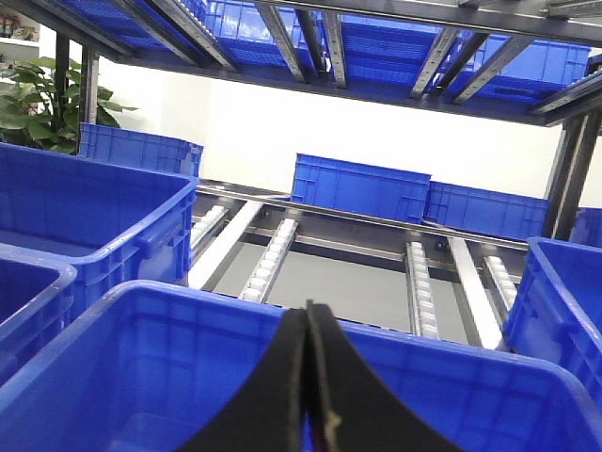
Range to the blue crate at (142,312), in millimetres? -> The depth is 462 mm.
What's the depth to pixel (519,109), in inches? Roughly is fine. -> 78 in from the camera.
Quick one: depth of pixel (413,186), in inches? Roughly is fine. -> 58 in, roughly.
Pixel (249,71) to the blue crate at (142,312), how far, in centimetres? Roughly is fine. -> Just about 175 cm.
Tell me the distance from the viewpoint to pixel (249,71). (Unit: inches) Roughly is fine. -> That's 81 in.
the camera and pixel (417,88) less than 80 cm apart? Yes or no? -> no
